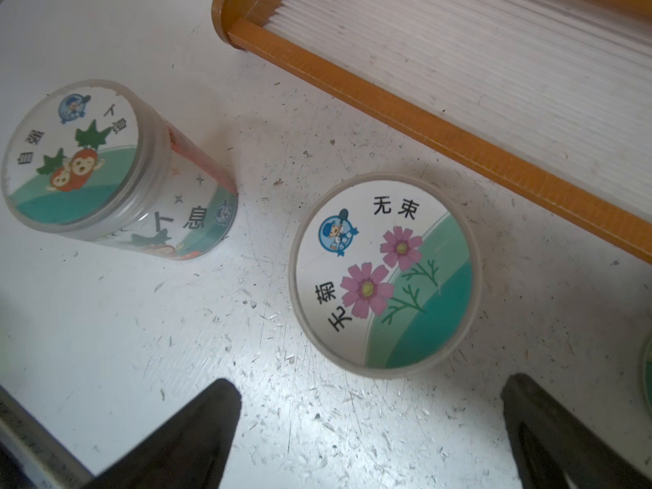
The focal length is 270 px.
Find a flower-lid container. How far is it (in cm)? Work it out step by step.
Position in the image: (384, 271)
Edges: (289, 275), (481, 275)
Size in pixels = 481 - 289 = 192 px
Actual size ≈ 8.2 cm
Distance from the camera = focal length · actual size / size in pixels = 270 · 8.2 / 192 = 11.5 cm
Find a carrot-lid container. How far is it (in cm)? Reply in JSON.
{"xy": [82, 165], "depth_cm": 14.1}
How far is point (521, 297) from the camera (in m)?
0.193
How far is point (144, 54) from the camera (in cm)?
27.0
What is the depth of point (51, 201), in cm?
13.8
